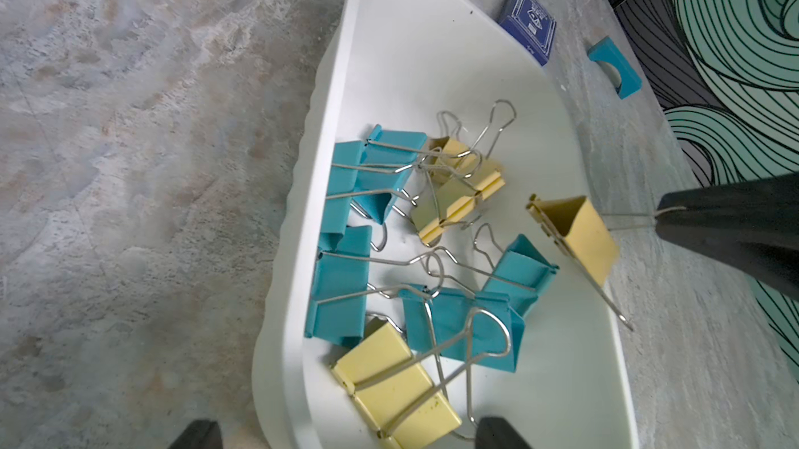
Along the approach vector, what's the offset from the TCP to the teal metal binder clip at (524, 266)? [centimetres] 10.4 centimetres.
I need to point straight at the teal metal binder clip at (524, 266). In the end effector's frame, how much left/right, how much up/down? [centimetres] Right: 9.0 centimetres and down: 2.1 centimetres.
